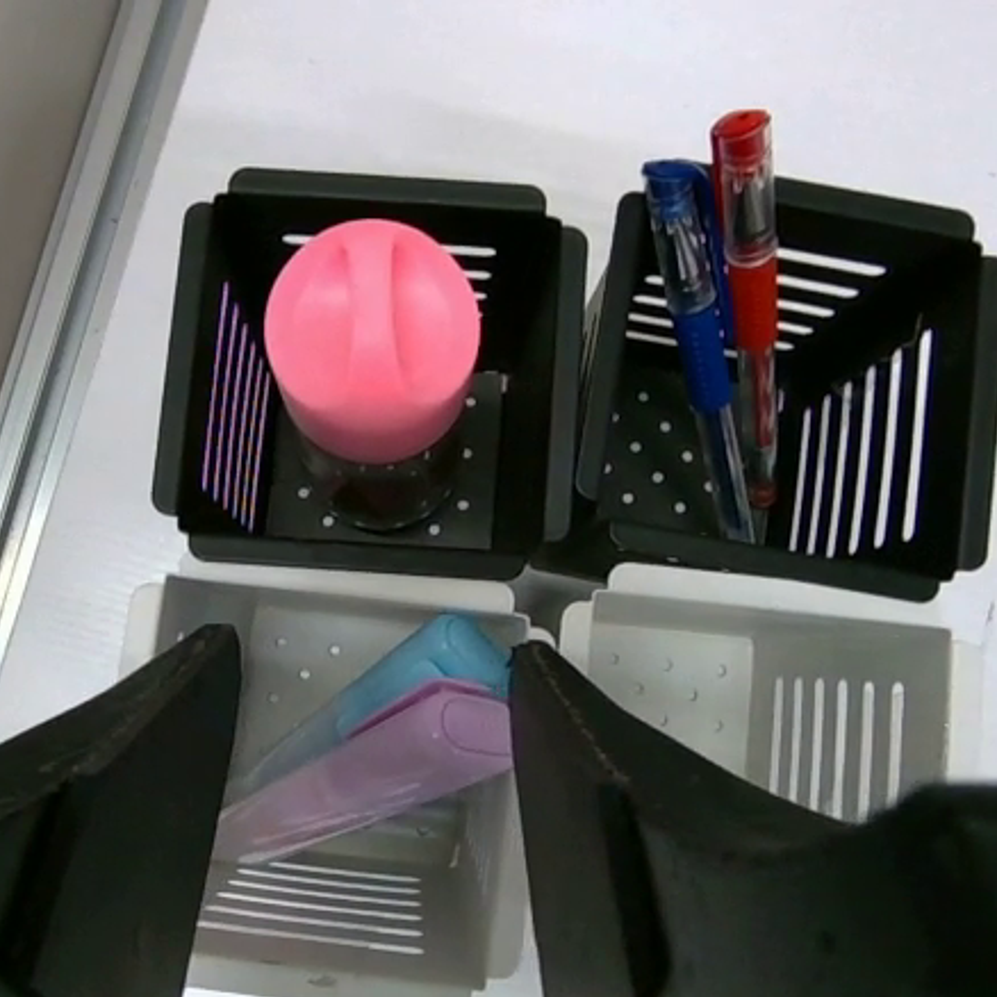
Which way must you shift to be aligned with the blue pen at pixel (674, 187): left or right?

right

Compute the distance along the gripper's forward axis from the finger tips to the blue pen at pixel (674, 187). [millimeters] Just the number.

94

